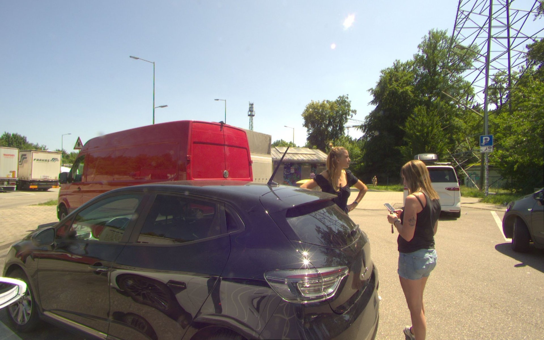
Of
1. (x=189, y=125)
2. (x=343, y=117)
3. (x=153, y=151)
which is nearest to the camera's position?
(x=189, y=125)

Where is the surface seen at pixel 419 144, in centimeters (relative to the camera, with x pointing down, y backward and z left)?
(-326, -3131, -1653)

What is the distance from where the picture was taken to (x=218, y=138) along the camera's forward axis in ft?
17.9

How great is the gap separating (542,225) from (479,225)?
161 inches

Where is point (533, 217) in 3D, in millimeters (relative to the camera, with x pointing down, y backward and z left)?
(745, -5072, -4757)

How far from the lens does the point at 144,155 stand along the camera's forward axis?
18.4 feet

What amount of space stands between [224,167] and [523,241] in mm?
5836

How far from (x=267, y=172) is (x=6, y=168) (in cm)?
2818

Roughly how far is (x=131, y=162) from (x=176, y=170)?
157cm

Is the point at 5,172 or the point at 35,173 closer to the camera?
the point at 5,172

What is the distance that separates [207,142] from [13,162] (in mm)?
29902

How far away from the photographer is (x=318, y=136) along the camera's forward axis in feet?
216

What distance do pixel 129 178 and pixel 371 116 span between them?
52.3 metres

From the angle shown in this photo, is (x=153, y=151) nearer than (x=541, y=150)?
Yes

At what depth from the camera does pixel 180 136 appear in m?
5.06

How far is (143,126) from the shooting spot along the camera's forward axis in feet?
19.4

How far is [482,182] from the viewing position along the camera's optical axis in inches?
1199

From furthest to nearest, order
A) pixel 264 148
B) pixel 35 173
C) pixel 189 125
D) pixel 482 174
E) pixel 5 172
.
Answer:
1. pixel 482 174
2. pixel 35 173
3. pixel 5 172
4. pixel 264 148
5. pixel 189 125

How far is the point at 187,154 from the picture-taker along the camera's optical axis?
4909mm

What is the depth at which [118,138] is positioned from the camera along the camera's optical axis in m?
6.47

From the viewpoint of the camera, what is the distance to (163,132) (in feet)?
17.6

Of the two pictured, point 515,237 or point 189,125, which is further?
point 515,237

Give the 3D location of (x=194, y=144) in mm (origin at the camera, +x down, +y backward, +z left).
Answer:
(-527, -5030, 1408)
